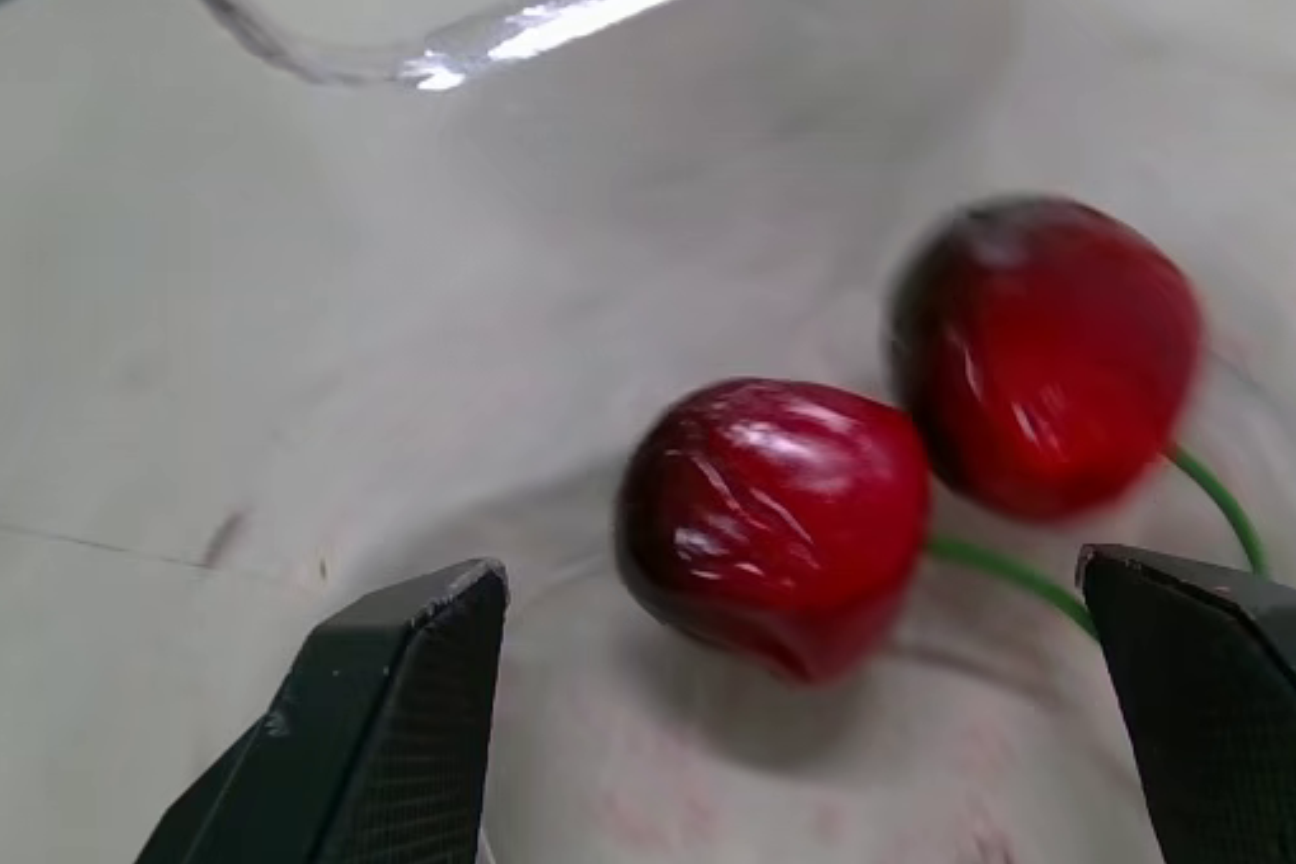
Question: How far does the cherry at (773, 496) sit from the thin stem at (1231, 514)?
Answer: About 6.5 centimeters

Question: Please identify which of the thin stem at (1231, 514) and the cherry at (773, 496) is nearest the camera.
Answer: The cherry

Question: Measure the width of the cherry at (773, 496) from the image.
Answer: About 3.1 centimeters

